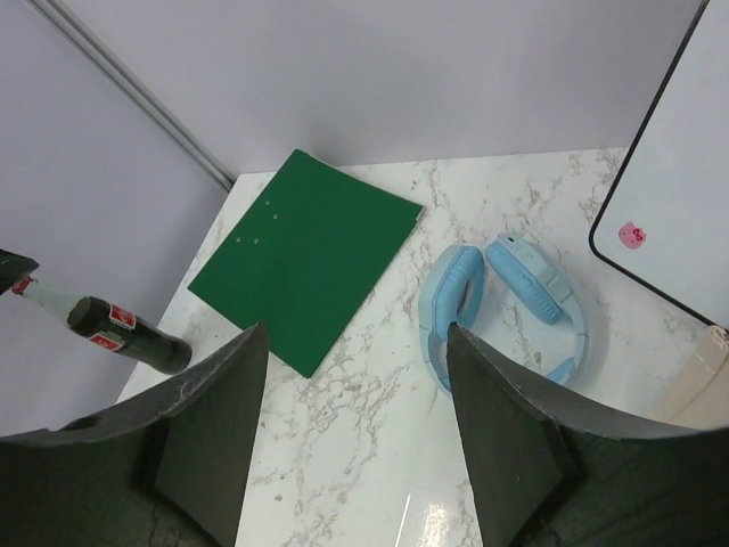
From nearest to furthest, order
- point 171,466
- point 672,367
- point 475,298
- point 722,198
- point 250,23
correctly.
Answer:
1. point 171,466
2. point 722,198
3. point 672,367
4. point 475,298
5. point 250,23

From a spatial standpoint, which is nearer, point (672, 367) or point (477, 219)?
point (672, 367)

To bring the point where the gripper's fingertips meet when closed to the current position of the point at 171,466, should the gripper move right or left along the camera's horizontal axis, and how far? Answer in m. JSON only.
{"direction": "left", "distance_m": 0.030}

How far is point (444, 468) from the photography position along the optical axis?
0.497 m

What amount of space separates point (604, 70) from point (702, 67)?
133 mm

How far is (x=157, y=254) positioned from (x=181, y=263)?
5.8 cm

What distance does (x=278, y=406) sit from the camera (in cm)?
64.1

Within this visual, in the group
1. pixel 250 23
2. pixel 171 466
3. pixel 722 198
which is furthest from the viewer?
pixel 250 23

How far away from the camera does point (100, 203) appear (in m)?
0.811

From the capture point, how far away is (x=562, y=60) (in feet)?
1.728

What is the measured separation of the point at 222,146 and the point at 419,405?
67.4 cm

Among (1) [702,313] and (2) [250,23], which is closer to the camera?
(1) [702,313]

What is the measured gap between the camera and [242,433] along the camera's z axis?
0.383 ft

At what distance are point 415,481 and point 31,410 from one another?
661mm

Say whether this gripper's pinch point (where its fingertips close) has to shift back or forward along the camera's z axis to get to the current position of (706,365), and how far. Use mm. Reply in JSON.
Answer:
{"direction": "forward", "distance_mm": 48}

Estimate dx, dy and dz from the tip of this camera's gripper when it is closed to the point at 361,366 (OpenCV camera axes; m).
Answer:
(0.001, 0.105, 0.464)

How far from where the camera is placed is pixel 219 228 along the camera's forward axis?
3.073 ft

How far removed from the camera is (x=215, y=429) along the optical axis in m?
0.096

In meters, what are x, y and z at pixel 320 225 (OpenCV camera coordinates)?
(-0.069, -0.082, 0.737)

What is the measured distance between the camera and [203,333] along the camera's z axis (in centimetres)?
79.3

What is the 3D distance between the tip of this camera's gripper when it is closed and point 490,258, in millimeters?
406

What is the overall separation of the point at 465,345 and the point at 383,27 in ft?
1.810

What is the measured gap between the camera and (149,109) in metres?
0.856

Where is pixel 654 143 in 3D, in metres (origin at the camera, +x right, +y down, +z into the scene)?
(0.294, -0.132, 0.444)

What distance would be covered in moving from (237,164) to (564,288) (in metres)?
0.744

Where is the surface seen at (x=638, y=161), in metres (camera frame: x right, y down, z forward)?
(0.289, -0.118, 0.461)
